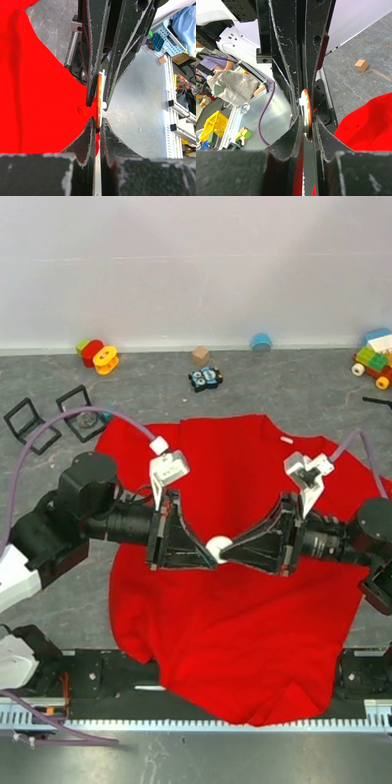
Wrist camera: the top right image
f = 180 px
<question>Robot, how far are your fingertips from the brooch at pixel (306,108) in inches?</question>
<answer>0.6</answer>
